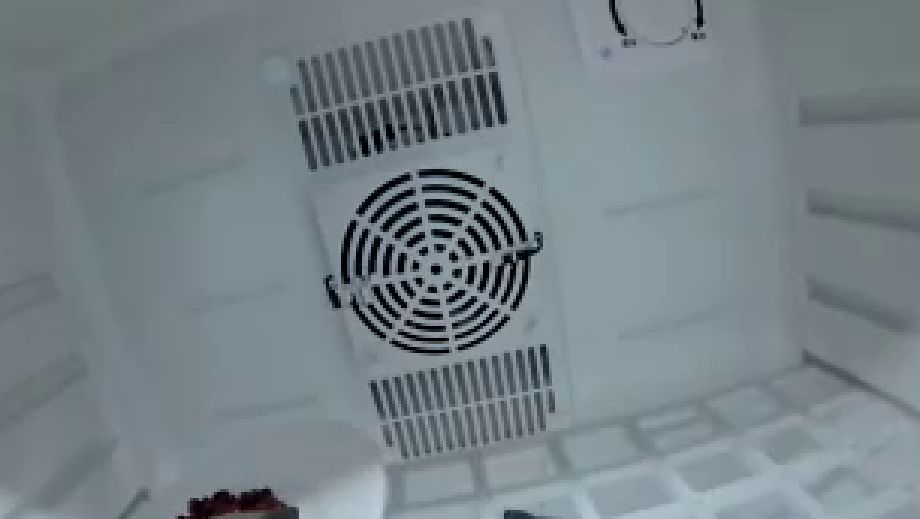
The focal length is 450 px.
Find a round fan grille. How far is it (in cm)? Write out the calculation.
Location: (438, 254)
Edge pixels: (351, 219), (521, 304)
Span in the image = sqrt((521 - 351)^2 + (304 - 219)^2) = 190 px
Real span: about 8.3 cm
Distance from the camera = focal length * real span / span in the image = 450 * 8.3 / 190 = 19.7 cm
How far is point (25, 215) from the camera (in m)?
0.172
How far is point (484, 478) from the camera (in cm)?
18.2
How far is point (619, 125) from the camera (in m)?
0.179
